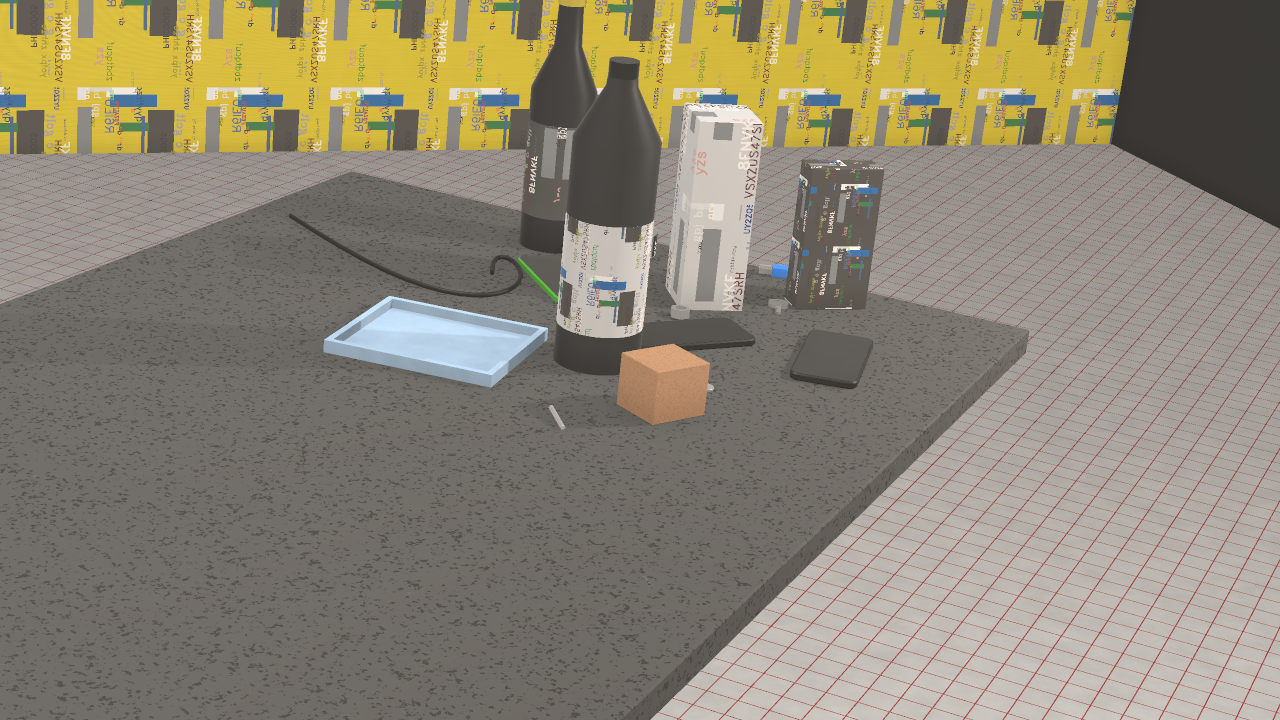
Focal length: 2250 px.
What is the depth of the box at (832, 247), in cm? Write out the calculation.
Actual span ≈ 16.9 cm
Endpoints: (825, 308), (843, 160)
Span in pixels = √((843 − 825)² + (308 − 160)²) = 149 px
Distance = focal length × actual span / span in pixels = 2250 × 16.9 / 149 = 255.2 cm
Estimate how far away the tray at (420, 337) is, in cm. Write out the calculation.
Actual span ≈ 18.9 cm
Endpoints: (348, 323), (524, 358)
Span in pixels = √((524 − 348)² + (358 − 323)²) = 179 px
Distance = focal length × actual span / span in pixels = 2250 × 18.9 / 179 = 237.6 cm
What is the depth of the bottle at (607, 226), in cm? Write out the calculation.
Actual span ≈ 31.7 cm
Endpoints: (593, 374), (625, 57)
Span in pixels = √((625 − 593)² + (374 − 57)²) = 319 px
Distance = focal length × actual span / span in pixels = 2250 × 31.7 / 319 = 223.6 cm
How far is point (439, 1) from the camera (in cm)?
577.5
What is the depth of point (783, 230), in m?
5.536
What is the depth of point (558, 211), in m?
2.582
